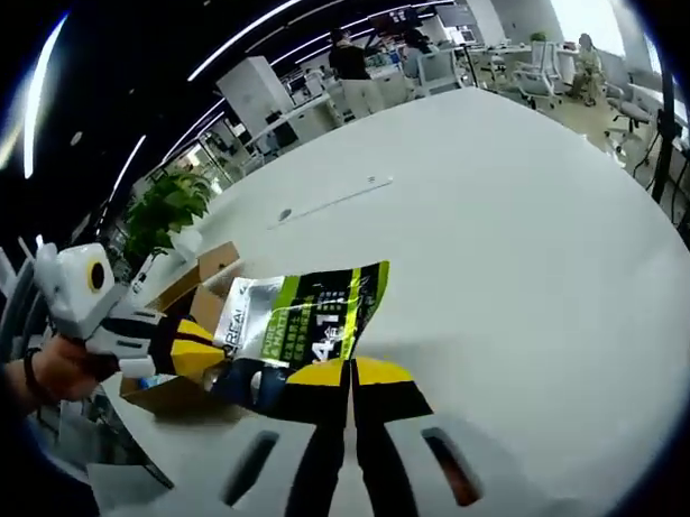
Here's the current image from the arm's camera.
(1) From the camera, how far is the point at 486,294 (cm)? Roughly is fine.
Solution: 20 centimeters
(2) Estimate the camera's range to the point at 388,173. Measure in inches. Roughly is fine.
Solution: 17 inches
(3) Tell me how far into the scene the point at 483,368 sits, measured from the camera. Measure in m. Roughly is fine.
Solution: 0.16 meters
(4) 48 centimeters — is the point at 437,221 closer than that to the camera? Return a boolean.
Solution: true
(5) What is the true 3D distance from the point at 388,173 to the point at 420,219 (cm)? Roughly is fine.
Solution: 17 centimeters
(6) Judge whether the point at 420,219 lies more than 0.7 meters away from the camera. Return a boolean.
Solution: false
